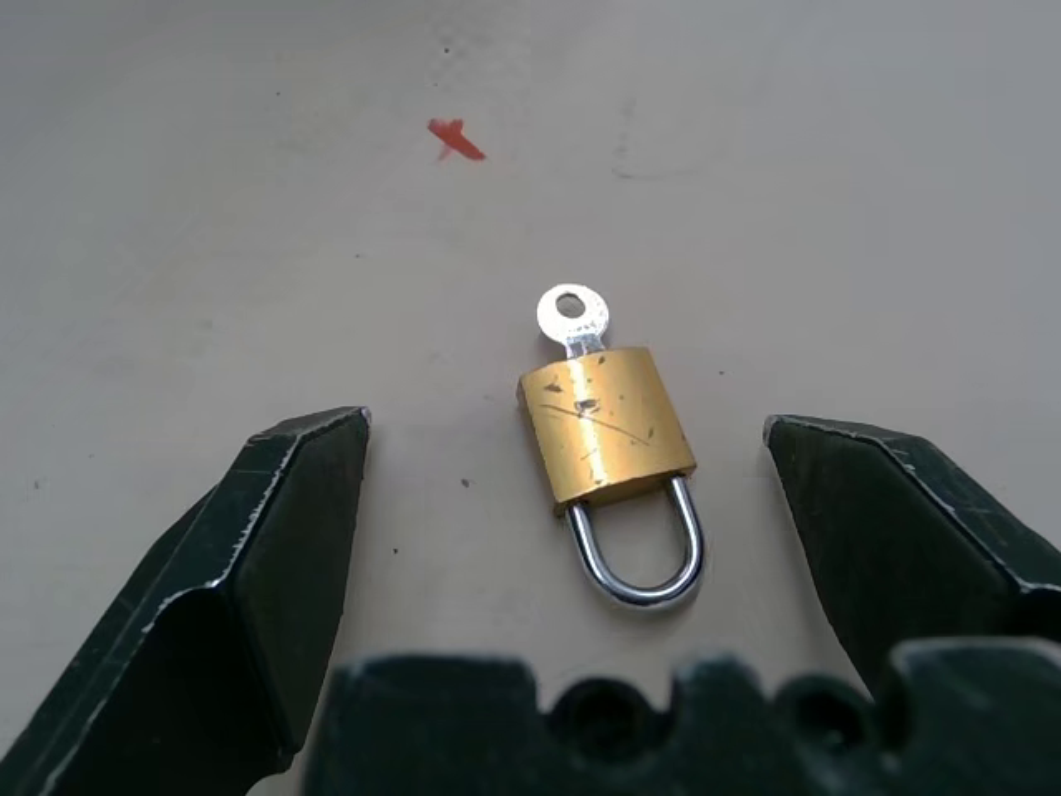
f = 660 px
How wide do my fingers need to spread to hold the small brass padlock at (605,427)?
Approximately 2.2 cm

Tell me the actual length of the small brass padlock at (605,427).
Approximately 5.5 cm

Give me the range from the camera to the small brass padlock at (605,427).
Approximately 10.0 cm

